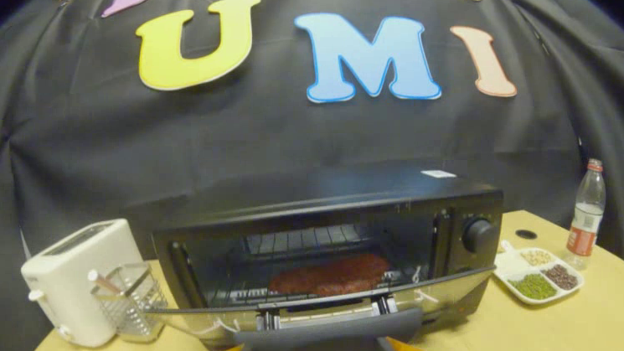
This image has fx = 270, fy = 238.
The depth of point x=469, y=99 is 66.6 cm.
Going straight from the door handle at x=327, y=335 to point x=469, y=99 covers 79.7 cm.
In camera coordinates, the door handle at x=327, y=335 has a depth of 12.3 cm.
